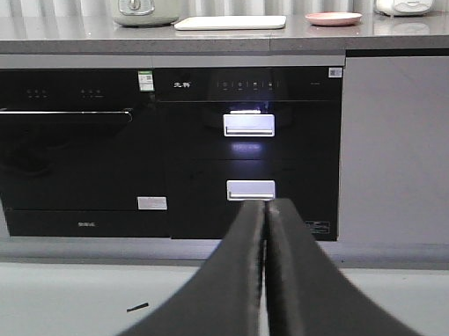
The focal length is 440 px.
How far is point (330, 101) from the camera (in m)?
1.359
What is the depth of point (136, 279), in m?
1.549
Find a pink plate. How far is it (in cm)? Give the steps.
Position in the image: (329, 18)
Edge pixels: (306, 19), (359, 19)
Span in the image = 359 - 306 = 53 px
Physical span ≈ 17.7 cm
Depth = focal length * physical span / span in the image = 440 * 17.7 / 53 = 146.9 cm
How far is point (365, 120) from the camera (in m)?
1.369
